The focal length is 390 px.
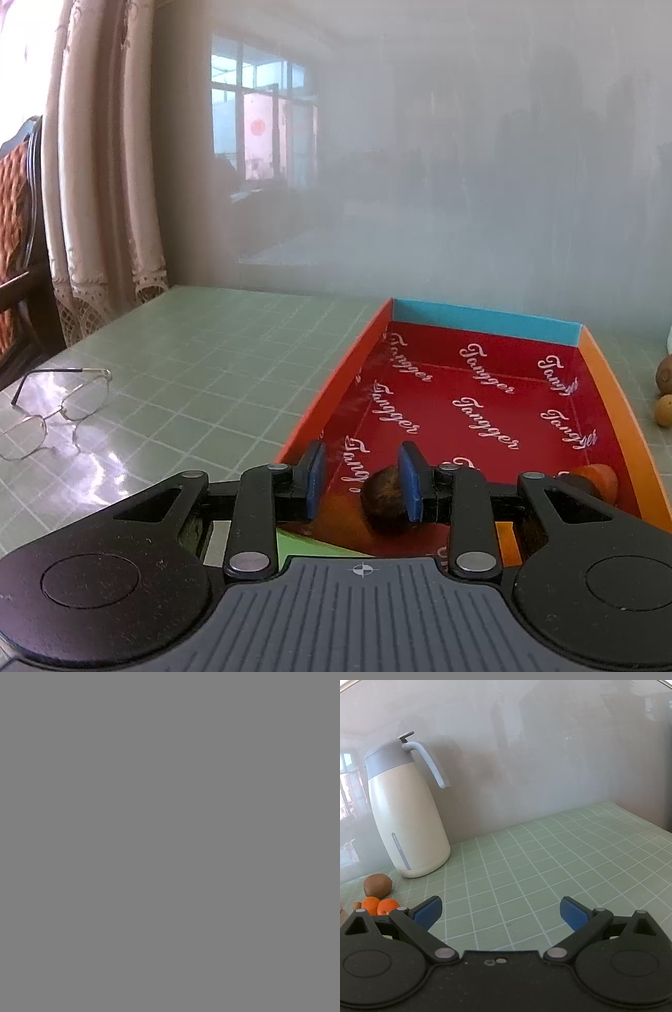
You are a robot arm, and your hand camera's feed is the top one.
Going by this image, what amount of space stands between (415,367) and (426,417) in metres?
0.067

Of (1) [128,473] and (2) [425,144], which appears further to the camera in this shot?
(2) [425,144]

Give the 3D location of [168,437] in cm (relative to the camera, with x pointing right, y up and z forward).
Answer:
(-11.7, -6.8, 24.4)

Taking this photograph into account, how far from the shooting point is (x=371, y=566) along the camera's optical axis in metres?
0.058

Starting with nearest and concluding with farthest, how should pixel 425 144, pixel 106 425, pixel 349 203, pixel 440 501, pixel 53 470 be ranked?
pixel 440 501
pixel 53 470
pixel 106 425
pixel 425 144
pixel 349 203

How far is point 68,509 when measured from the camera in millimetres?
176

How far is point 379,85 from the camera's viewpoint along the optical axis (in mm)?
397

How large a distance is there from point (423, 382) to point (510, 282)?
215 mm

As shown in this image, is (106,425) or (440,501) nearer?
(440,501)

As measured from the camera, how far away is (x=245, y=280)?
0.576 meters

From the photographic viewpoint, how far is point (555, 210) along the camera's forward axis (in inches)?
14.74

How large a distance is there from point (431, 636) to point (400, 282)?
1.515 ft

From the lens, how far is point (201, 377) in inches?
12.51

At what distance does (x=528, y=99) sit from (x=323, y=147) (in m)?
0.258

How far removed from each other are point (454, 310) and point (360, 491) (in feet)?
0.581

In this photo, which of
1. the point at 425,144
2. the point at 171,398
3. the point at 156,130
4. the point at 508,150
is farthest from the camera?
the point at 156,130

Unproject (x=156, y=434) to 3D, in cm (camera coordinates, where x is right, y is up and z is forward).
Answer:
(-12.7, -6.7, 24.5)

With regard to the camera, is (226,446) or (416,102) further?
(416,102)

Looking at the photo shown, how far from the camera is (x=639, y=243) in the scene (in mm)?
341

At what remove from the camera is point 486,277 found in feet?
1.438

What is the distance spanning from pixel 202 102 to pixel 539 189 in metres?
0.485

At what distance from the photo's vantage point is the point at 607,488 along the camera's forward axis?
147 millimetres

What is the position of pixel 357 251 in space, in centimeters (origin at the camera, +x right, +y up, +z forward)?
(2.6, 10.9, 49.1)
